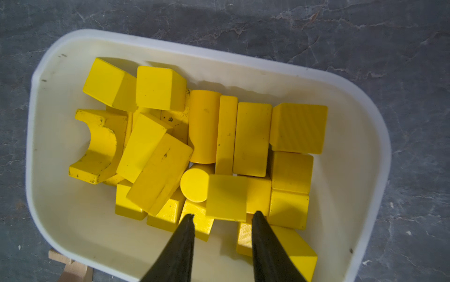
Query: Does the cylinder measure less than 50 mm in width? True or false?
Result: true
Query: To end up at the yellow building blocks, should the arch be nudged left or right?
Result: right
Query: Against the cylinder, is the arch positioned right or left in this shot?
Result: left
